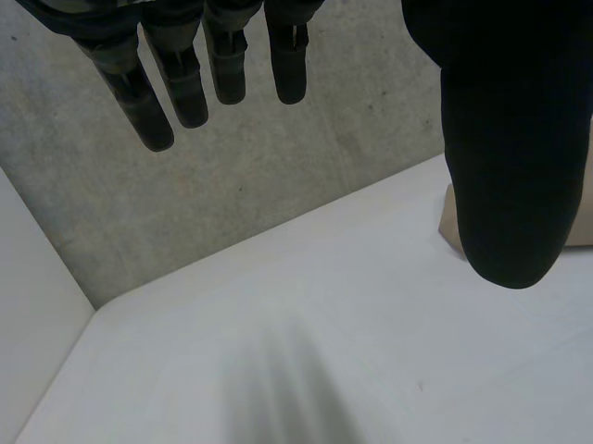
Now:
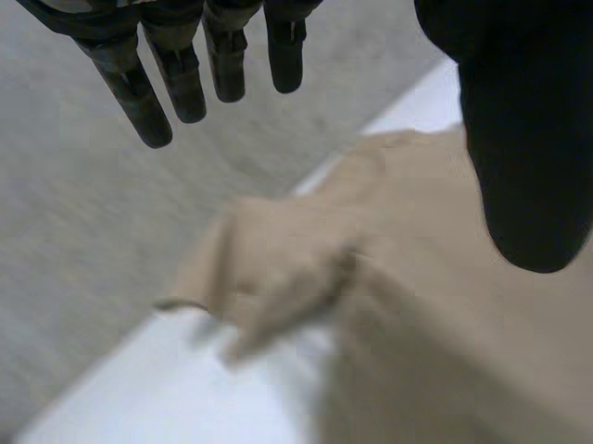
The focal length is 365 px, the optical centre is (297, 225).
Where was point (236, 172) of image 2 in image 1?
[339, 146]
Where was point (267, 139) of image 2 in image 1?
[375, 124]
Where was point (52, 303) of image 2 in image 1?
[160, 207]
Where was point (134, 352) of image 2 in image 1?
[213, 268]
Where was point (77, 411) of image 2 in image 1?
[158, 297]
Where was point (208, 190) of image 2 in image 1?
[311, 154]
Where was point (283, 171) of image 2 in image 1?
[379, 158]
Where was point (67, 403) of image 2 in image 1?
[148, 289]
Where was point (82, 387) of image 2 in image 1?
[162, 281]
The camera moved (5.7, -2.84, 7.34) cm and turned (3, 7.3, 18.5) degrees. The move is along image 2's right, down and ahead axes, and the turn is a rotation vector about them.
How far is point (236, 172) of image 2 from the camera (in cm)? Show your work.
Match in image 1: (339, 146)
Lens distortion: small
Without the rotation = (339, 146) rotated by (-3, -7.3, -18.5) degrees = (269, 164)
Disparity in x = 269 - 236 = 33 px
Pixels from centre = 269 - 297 = -28 px
Depth = (focal length * move right - pixels from centre * move ahead) / disparity = (365 * 5.7 - (-28) * 7.34) / 33 = (2080.5 - (-205.52)) / 33 = 2286.02 / 33 = 69.3 cm
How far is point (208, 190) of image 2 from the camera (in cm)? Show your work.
Match in image 1: (311, 154)
Lens distortion: small
Without the rotation = (311, 154) rotated by (-3, -7.3, -18.5) degrees = (245, 180)
Disparity in x = 245 - 208 = 37 px
Pixels from centre = 245 - 297 = -52 px
Depth = (focal length * move right - pixels from centre * move ahead) / disparity = (365 * 5.7 - (-52) * 7.34) / 37 = (2080.5 - (-381.68)) / 37 = 2462.18 / 37 = 66.5 cm
